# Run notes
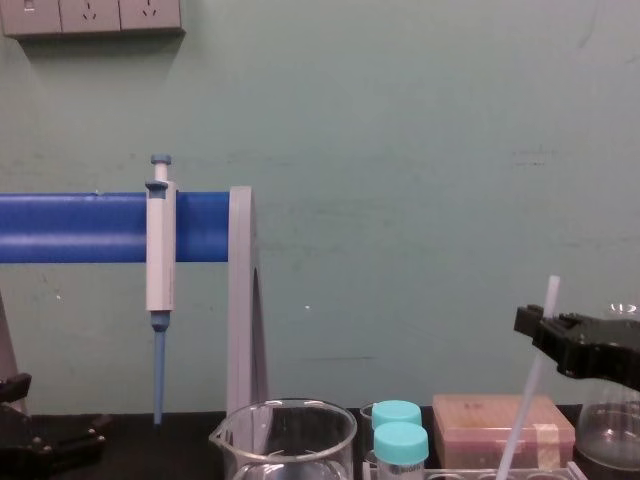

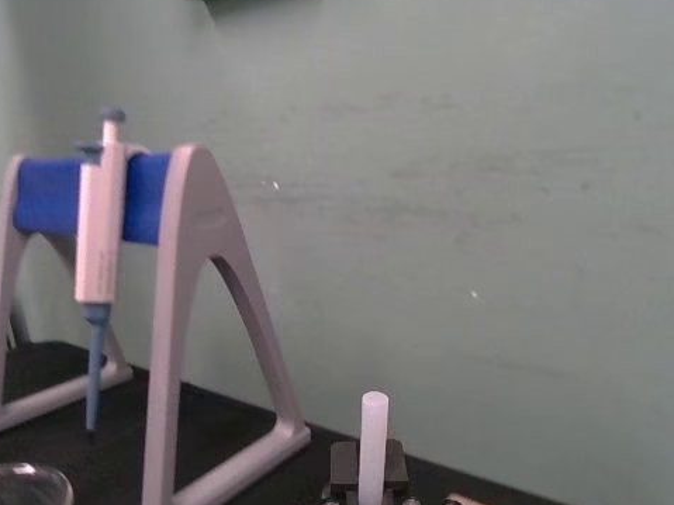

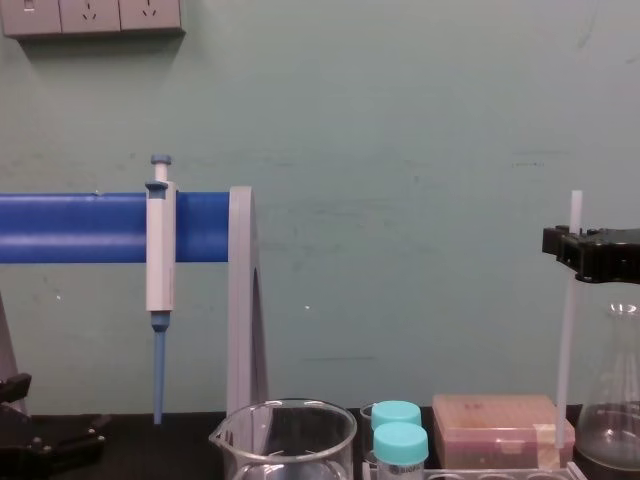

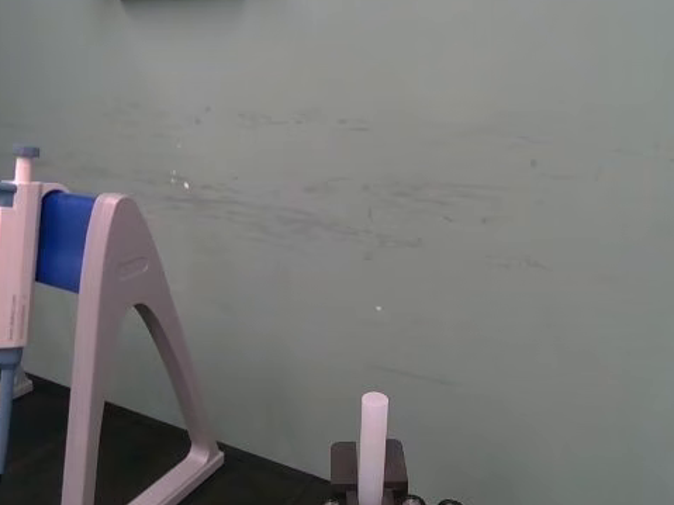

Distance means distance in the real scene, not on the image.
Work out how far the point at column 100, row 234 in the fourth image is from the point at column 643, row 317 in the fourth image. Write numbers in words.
Fifty-four centimetres
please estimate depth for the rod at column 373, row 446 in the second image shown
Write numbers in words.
Fifteen centimetres
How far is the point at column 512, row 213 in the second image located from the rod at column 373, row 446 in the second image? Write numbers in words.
Fifty-three centimetres
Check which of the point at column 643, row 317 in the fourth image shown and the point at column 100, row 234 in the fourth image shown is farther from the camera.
The point at column 643, row 317 in the fourth image shown
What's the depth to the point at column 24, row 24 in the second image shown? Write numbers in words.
One hundred eighteen centimetres
